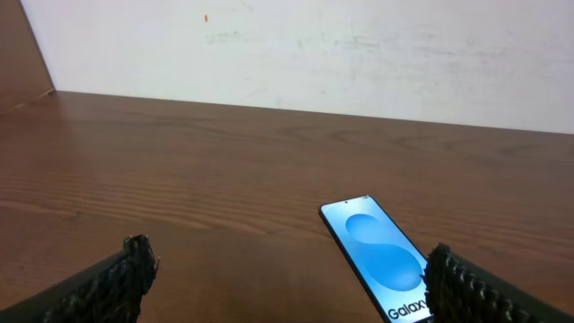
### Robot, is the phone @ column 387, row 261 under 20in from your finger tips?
yes

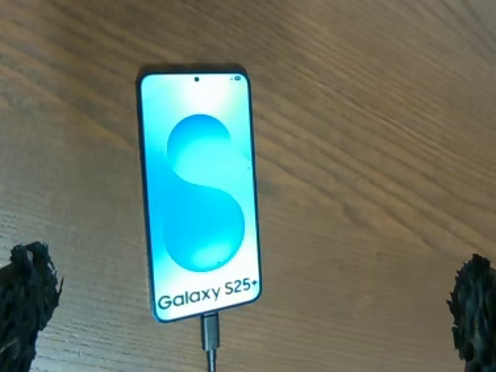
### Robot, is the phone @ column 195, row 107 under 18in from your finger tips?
yes

